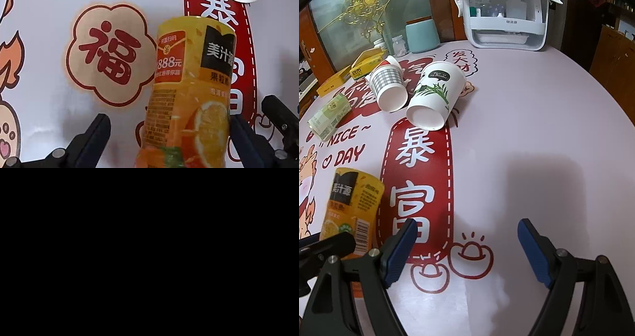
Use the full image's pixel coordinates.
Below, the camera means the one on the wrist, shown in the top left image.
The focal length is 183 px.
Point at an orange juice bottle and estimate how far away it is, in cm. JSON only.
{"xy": [189, 114], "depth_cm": 9.7}
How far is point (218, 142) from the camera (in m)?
0.10
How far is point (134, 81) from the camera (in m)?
0.15
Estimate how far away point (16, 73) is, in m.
0.11
